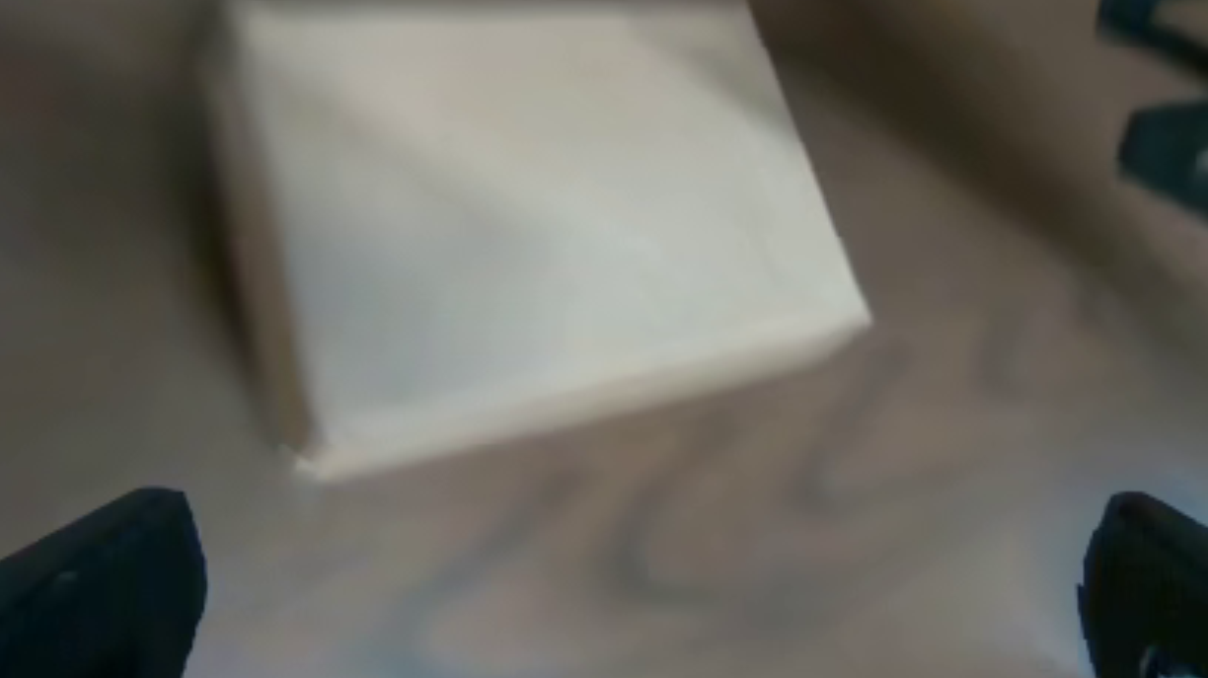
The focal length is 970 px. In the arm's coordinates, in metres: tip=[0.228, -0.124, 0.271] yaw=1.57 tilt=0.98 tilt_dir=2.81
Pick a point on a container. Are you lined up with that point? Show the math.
Container: pixel (540, 217)
Spot straight below the gripper: (267, 624)
Error right in the image ≈ 0.053 m
Error up in the image ≈ 0.119 m
Image right, in the arm's axes = (cos(yaw), sin(yaw)) = (cos(1.57), sin(1.57)) = (0.001, 1.000)
Image up, in the arm's axes = (-sin(yaw), cos(yaw)) = (-1.000, 0.001)
Move = error right * image right + error up * image up = 0.053 * (0.001, 1.000) + 0.119 * (-1.000, 0.001) = (-0.119, 0.053) m
Target = tip + move = (0.228, -0.124) + (-0.119, 0.053) = (0.109, -0.071) m
Distance to move = sqrt((-0.119)^2 + 0.053^2) = 0.130 m
Lined up (within 0.02 m)? 0.130 >= 0.02, so no
